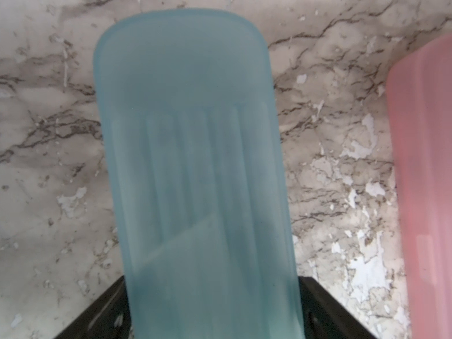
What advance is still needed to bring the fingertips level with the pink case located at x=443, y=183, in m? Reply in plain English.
The forward offset of the pink case located at x=443, y=183 from the gripper's fingertips along the approach axis is 0.021 m.
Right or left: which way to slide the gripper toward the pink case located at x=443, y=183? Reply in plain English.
To line up with the pink case located at x=443, y=183, the gripper must shift right.
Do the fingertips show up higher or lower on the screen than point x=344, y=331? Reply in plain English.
The fingertips are higher in the image.
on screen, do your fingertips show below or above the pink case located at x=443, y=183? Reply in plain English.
The fingertips appear below the pink case located at x=443, y=183 in the 2D image.
